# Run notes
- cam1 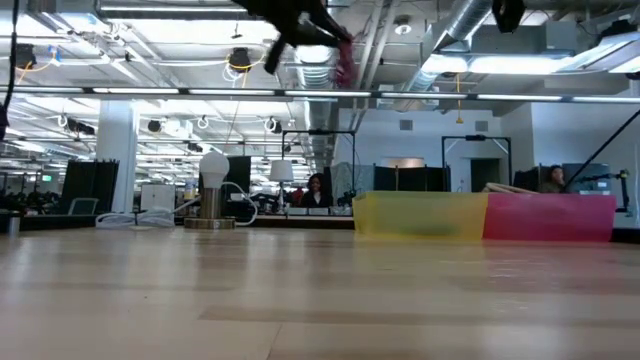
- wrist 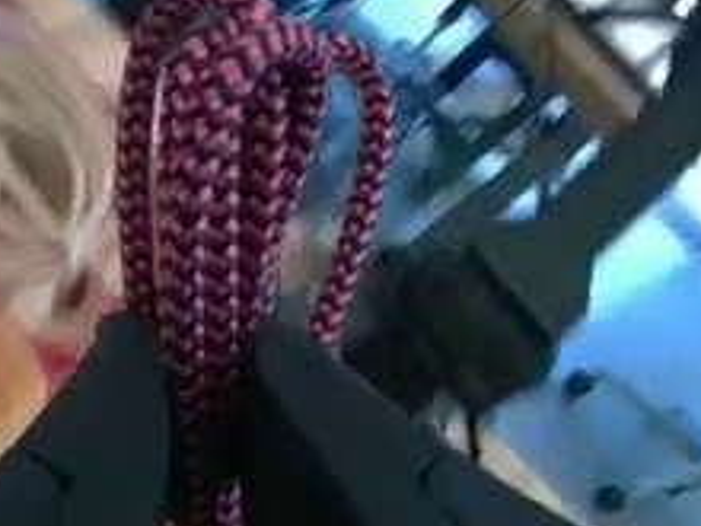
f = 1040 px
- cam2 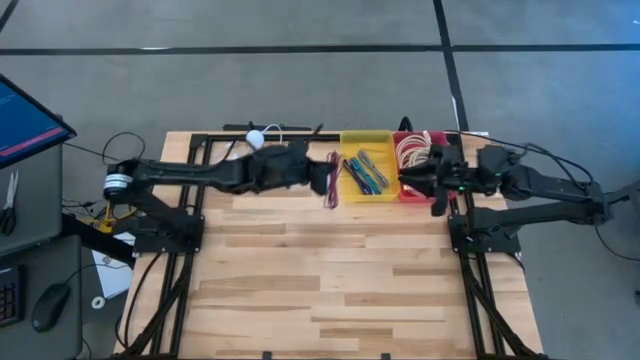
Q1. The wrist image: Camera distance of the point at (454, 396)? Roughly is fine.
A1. about 56 centimetres

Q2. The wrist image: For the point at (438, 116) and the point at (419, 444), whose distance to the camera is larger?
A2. the point at (438, 116)

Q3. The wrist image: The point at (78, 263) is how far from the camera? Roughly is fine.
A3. about 46 centimetres

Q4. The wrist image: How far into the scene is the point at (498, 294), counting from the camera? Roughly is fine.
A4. about 53 centimetres

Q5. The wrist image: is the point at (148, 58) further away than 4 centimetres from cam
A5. yes

